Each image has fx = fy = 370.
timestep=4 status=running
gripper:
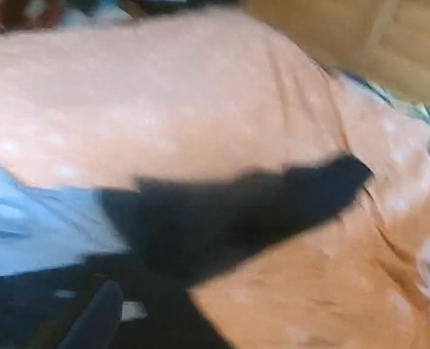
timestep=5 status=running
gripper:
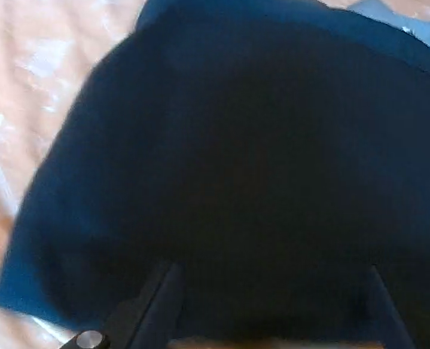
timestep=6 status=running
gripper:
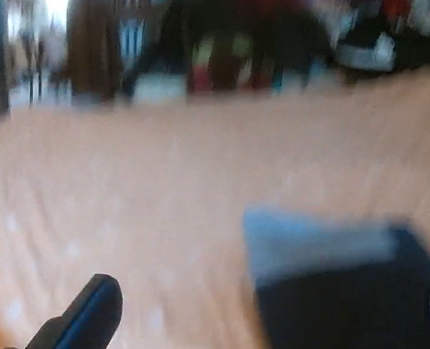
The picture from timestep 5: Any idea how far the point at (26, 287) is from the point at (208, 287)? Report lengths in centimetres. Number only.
7.3
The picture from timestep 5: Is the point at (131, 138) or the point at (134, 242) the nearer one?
point at (134, 242)
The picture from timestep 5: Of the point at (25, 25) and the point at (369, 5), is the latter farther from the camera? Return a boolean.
true
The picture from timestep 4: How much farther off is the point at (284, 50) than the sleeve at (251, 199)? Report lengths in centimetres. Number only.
42.5
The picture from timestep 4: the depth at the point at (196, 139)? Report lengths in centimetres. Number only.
73.8
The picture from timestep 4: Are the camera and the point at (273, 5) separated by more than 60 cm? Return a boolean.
true
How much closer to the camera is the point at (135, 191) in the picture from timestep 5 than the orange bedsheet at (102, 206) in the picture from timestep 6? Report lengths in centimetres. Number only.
55.5
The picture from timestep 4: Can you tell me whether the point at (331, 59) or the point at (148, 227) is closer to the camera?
point at (148, 227)
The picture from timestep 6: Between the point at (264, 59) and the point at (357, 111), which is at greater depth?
point at (264, 59)
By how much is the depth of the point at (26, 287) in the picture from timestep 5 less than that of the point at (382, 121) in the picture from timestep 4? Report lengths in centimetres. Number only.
63.3
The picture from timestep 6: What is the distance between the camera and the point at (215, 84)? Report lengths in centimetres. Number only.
177.8
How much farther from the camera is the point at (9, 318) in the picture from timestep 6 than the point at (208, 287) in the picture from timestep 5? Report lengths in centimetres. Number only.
28.6
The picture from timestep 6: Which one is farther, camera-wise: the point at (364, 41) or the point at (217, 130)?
point at (364, 41)
